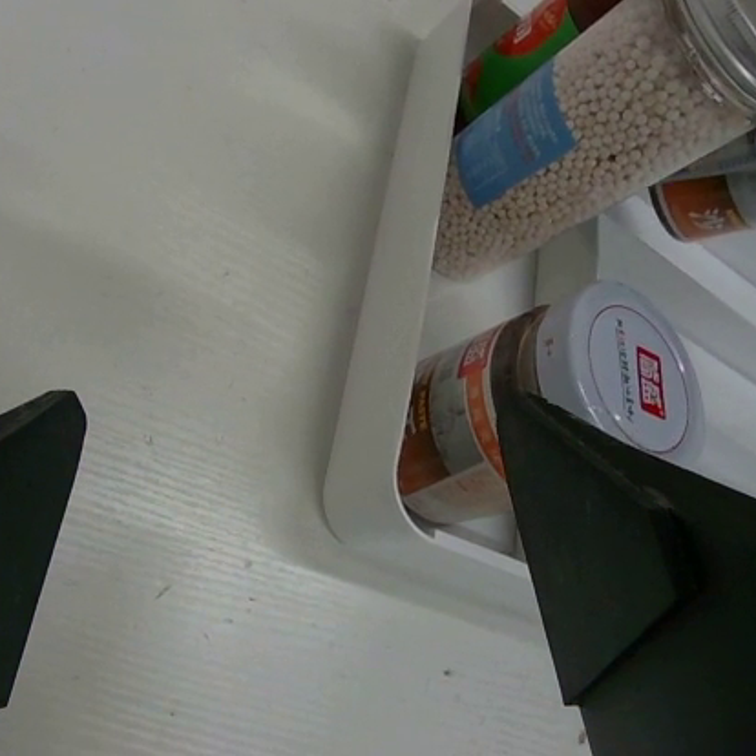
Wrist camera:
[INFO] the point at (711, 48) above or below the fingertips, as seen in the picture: above
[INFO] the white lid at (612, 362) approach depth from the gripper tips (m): 0.037
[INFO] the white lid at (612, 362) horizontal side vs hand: right
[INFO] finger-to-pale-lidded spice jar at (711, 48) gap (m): 0.164
